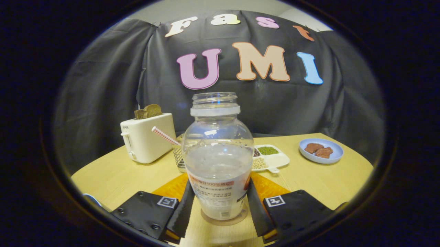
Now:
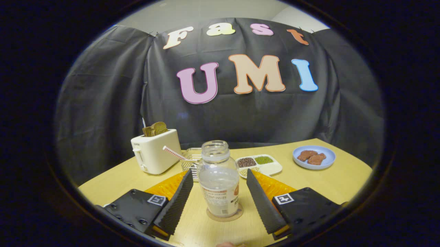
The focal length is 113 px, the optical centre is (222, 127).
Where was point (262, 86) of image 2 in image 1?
[266, 74]
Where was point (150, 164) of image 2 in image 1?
[139, 151]
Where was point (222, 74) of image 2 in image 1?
[225, 60]
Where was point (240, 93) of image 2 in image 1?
[243, 80]
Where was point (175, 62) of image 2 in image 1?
[176, 49]
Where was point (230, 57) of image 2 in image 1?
[234, 44]
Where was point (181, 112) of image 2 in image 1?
[178, 98]
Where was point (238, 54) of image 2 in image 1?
[243, 41]
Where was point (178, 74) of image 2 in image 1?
[178, 60]
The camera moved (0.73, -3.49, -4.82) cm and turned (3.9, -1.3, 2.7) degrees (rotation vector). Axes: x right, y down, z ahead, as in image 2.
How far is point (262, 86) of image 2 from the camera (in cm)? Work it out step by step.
In image 1: (266, 74)
Lens distortion: too large to triangulate
Depth by eye: about 59.4 cm
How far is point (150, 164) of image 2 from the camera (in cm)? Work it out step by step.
In image 1: (139, 151)
Lens distortion: too large to triangulate
Depth by eye: about 32.4 cm
